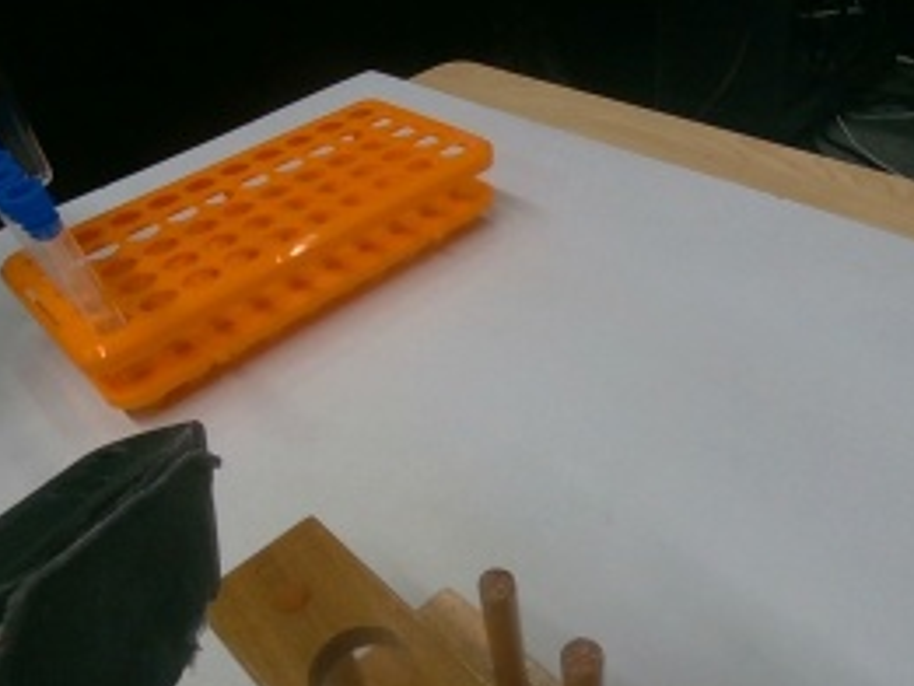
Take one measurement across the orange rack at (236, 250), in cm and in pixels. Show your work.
Real span ≈ 23.9 cm
Edges: (59, 342), (489, 145)
Span in pixels = √((489 - 59)² + (342 - 145)²) = 473 px
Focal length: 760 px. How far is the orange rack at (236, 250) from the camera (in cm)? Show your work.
Depth = focal length × real span / span in pixels = 760 × 23.9 / 473 = 38.4 cm
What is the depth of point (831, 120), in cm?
183.4
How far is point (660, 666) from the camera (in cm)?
24.5
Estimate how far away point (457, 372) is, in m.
0.361
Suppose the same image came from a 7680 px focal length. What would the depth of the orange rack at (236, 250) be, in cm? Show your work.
Depth = focal length × real span / span in pixels = 7680 × 23.9 / 473 = 388.1 cm
